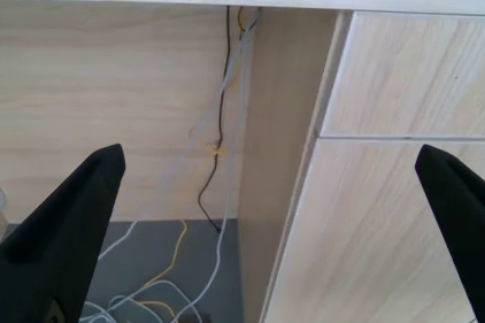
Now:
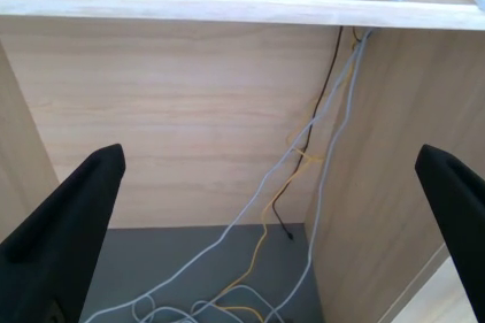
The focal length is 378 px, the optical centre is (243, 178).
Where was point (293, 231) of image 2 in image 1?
[224, 227]
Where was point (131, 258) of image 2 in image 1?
hidden
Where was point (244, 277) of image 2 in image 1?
[166, 272]
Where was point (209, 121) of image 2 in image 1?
[115, 113]
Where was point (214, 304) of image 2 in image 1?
[132, 298]
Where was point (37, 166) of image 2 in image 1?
out of view
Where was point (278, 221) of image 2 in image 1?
[205, 216]
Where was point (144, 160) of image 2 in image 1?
[58, 154]
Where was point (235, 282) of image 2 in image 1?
[156, 277]
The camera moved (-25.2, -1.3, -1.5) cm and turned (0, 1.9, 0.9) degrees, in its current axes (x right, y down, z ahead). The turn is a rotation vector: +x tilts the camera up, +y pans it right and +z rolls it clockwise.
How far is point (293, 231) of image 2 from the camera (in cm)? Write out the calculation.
Same point in image 1: (224, 227)
Lens distortion: small
With the camera's turn undone = (224, 227) rotated by (0, -1.9, -0.9) degrees = (212, 227)
Parallax in x = 212 - 293 = -81 px
Pixels from centre = 212 - 243 = -31 px
Depth = (focal length · move right - pixels from centre · move ahead) / parallax = (378 · (-25.2) - (-31) · (-1.5)) / (-81) = (-9525.6 - 46.5) / (-81) = -9572.1 / (-81) = 118.2 cm
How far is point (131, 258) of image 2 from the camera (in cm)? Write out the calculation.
Same point in image 1: hidden, so can't triangulate
Depth by eye ≈ 110.5 cm
